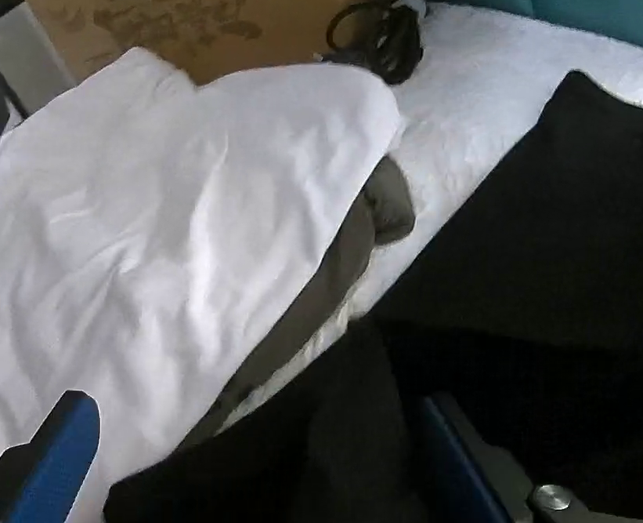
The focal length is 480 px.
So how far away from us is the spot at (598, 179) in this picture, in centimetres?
18.9 cm
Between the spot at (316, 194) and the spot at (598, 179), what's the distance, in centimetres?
12.8 cm
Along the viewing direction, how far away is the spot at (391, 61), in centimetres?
28.5 cm
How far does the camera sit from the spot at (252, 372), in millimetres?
167 mm
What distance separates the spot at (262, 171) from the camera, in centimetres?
20.1 cm
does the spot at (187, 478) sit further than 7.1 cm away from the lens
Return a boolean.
true
